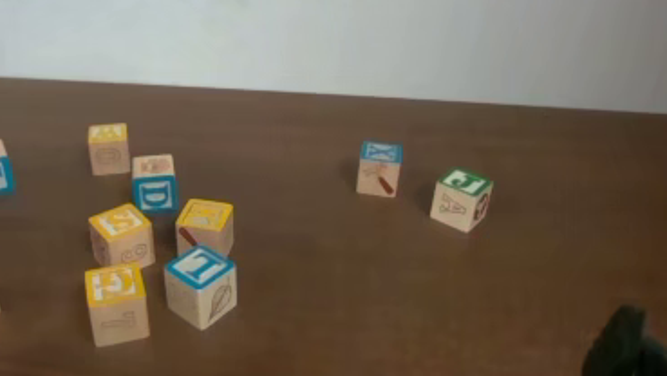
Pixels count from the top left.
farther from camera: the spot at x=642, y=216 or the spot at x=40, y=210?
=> The spot at x=642, y=216.
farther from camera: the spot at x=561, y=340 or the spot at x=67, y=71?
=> The spot at x=67, y=71.
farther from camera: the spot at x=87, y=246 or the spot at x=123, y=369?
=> The spot at x=87, y=246.
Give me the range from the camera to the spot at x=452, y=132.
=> About 574 mm.
